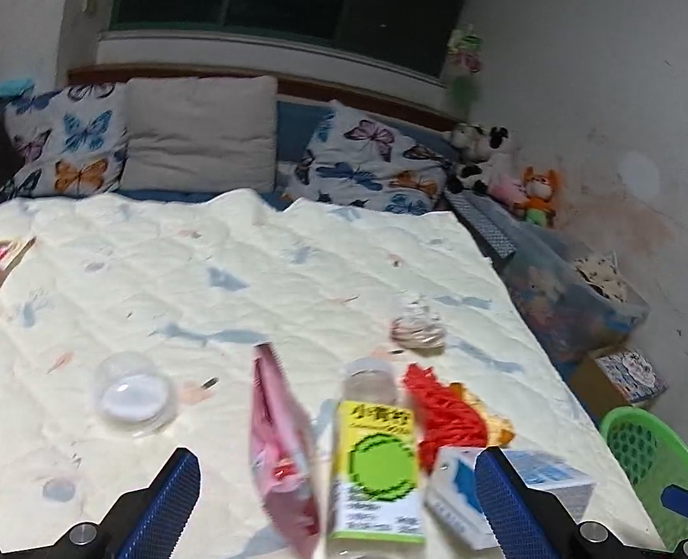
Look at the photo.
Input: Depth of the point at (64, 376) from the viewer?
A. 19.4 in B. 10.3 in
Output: B. 10.3 in
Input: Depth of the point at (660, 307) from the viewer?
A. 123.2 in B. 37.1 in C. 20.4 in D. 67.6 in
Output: B. 37.1 in
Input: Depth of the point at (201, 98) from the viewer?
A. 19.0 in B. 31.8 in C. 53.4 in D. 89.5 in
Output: C. 53.4 in
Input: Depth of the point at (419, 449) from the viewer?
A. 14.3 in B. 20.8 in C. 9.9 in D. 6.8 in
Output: C. 9.9 in
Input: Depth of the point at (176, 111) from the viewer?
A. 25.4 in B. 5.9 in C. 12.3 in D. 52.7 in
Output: D. 52.7 in
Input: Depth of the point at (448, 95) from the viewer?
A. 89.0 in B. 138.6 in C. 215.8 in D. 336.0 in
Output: A. 89.0 in
